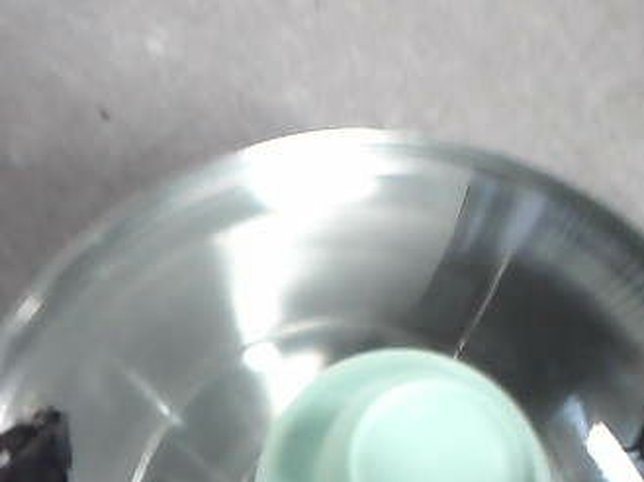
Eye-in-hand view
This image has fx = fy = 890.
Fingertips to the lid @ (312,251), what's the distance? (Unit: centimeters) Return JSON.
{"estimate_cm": 7.7}
